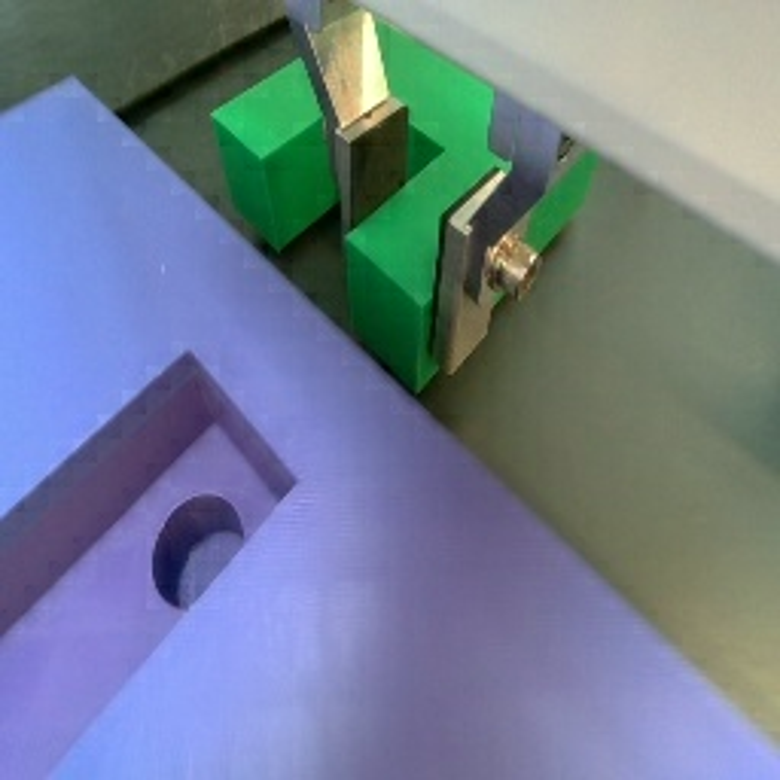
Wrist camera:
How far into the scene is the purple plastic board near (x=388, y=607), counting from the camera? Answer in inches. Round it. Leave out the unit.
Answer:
3
